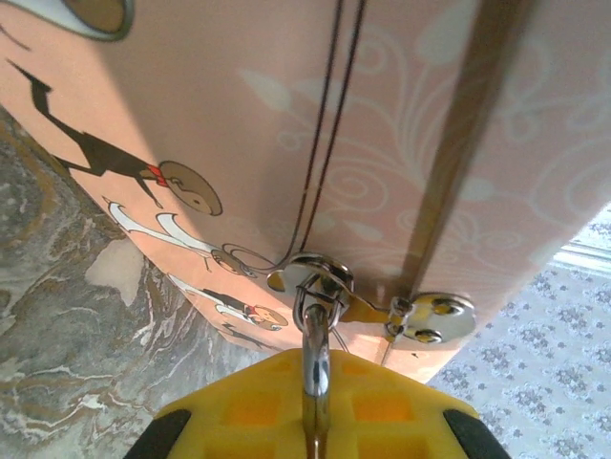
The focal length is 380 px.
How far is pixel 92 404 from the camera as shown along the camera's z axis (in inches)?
3.92

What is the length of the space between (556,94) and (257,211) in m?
0.050

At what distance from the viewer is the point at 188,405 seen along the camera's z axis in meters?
0.066

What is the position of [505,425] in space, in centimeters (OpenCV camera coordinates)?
(33.8, 33.7, 64.1)

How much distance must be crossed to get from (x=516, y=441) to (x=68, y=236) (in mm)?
768

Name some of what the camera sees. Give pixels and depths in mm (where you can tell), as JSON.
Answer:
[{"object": "silvery metal hasp", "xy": [323, 277], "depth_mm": 79}, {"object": "thin silvery shackle", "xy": [300, 308]}]

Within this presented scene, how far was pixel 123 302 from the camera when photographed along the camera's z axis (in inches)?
4.04

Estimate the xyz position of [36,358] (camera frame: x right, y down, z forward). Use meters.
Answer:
(-0.059, 0.027, 0.080)

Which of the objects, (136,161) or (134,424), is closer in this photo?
(136,161)

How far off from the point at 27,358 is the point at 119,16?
72mm

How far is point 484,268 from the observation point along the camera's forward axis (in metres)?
0.065

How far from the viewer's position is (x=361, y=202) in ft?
0.201

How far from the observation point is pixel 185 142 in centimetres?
6.2

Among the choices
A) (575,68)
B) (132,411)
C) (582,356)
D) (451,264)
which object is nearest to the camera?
(575,68)

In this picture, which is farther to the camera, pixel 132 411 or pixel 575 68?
pixel 132 411

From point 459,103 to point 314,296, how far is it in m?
0.052

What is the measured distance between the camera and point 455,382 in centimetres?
68.3

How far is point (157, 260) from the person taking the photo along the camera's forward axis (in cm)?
10.9
